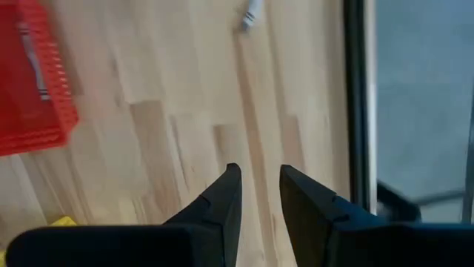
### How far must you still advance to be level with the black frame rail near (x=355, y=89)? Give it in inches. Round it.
About 8 in.

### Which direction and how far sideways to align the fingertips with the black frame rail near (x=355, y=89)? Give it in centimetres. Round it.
Should be 14 cm right.

